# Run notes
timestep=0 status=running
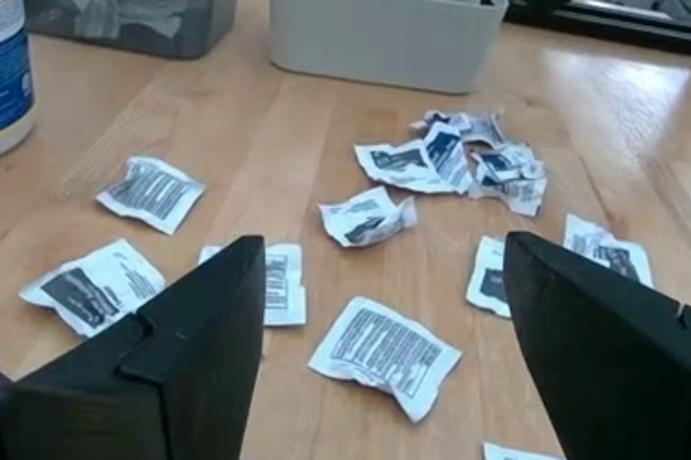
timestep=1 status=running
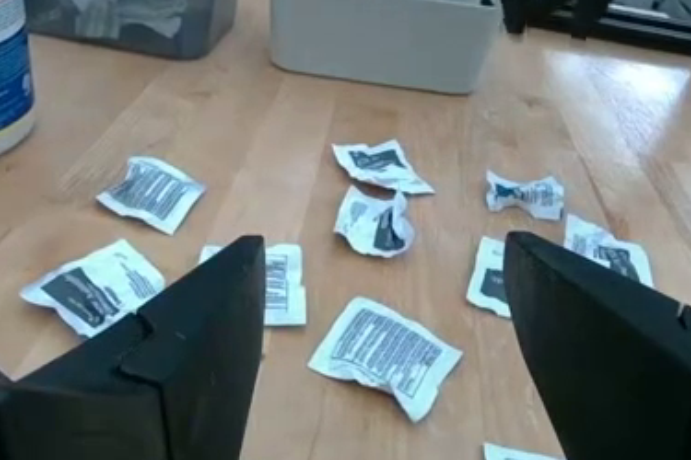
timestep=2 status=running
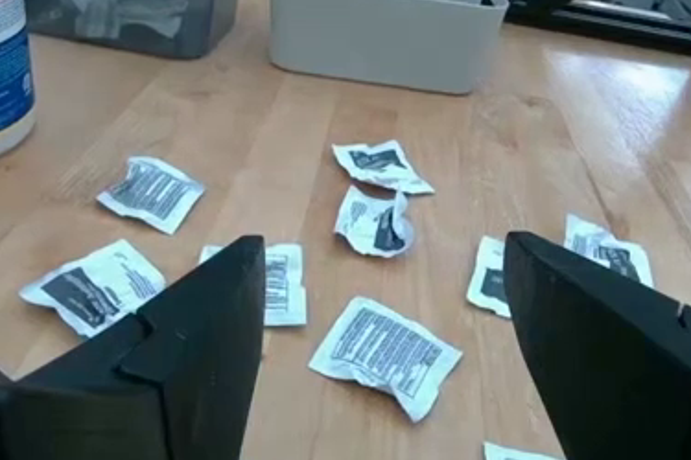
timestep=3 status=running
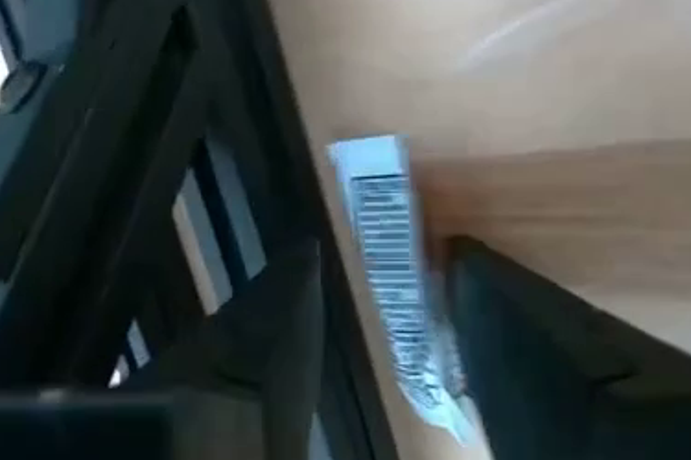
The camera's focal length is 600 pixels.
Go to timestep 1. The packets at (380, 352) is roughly 0.05 m across.
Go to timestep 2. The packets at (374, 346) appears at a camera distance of 0.26 m.
